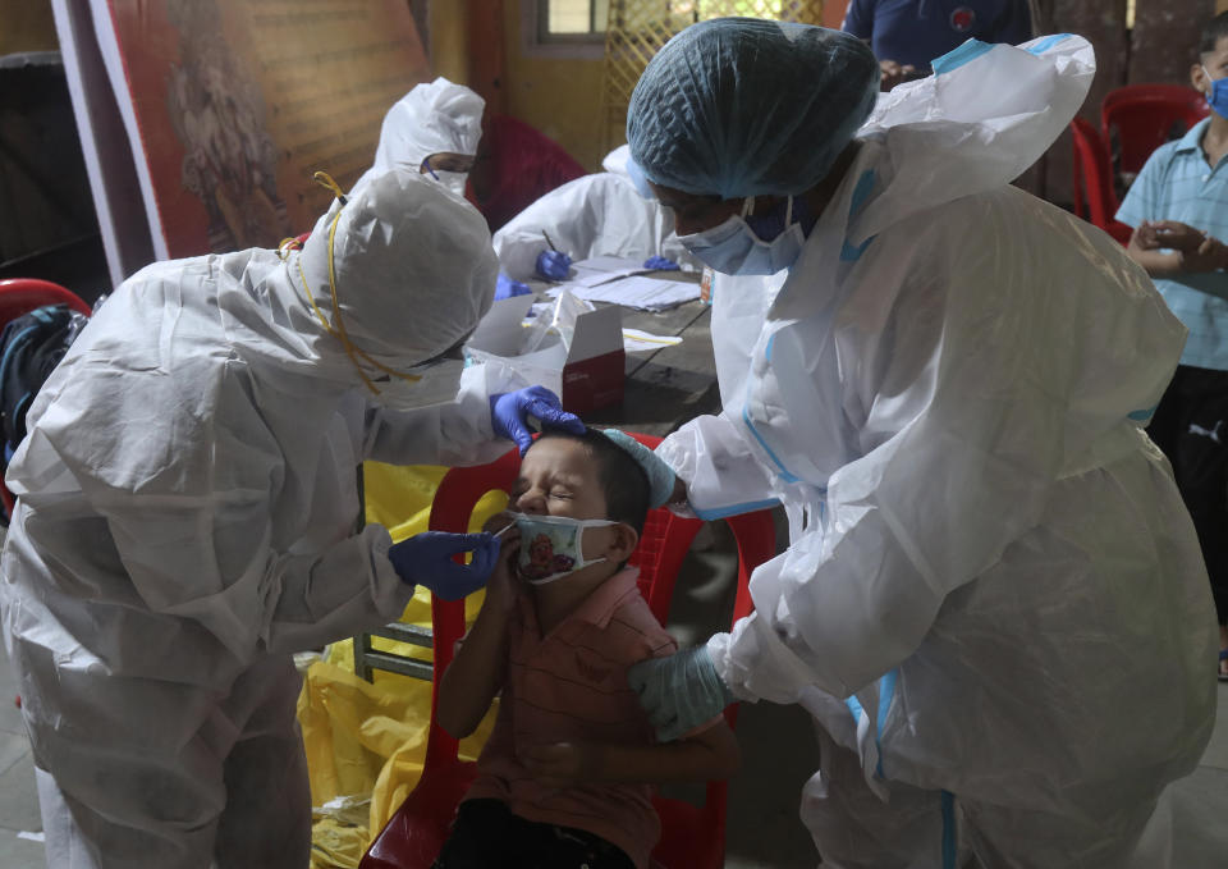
(1) Determine the length of the white paper on table at (637,292).
Solution: close to 32 cm
(2) The blue latex glove at (441,565) or the test kit box at (557,352), which one's closer?
Solution: It's the blue latex glove.
(3) What's the real length of the blue surgical cap at (750,108), longest dimension?
Solution: About 25 cm.
